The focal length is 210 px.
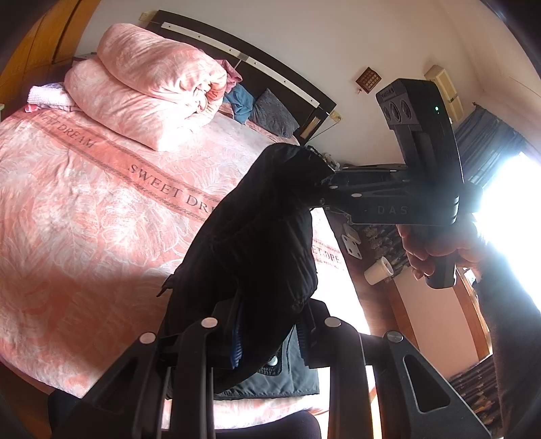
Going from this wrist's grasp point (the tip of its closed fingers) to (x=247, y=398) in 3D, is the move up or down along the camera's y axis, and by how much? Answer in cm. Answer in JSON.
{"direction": "down", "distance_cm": 29.1}

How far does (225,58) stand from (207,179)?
1.396 meters

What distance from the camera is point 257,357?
0.093 m

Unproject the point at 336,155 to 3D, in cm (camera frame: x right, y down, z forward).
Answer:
(72.8, -82.6, 211.2)

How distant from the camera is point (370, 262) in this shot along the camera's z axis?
234.4cm

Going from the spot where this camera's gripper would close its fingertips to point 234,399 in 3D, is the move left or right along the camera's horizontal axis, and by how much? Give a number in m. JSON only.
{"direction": "left", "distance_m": 0.067}

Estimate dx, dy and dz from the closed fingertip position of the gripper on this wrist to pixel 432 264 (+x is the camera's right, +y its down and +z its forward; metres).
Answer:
(0.163, 0.000, 0.030)

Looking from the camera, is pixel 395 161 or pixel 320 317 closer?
pixel 320 317

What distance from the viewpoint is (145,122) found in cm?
53.0

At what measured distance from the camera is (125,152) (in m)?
0.516

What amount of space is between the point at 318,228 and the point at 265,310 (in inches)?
36.36

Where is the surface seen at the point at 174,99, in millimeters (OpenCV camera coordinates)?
(-341, -467, 578)

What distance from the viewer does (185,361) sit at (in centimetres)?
5.5

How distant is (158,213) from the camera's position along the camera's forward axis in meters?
0.476

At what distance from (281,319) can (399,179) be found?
14.1 cm

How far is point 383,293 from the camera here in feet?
6.846

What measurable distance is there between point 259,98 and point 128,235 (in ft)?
5.206

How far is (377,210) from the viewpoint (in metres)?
0.119

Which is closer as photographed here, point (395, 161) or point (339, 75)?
point (339, 75)

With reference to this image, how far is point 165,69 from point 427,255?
31.01 inches

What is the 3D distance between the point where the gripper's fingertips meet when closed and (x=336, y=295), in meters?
0.672

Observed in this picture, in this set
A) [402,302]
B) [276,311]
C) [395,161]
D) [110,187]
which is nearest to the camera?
[276,311]

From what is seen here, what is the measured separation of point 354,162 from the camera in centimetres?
218.9

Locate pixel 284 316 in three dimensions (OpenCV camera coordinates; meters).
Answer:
(0.006, 0.039, 0.087)

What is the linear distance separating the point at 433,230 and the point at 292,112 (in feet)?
6.236

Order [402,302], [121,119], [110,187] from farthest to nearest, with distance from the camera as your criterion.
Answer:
[402,302] → [121,119] → [110,187]

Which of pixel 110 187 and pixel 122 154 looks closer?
pixel 110 187
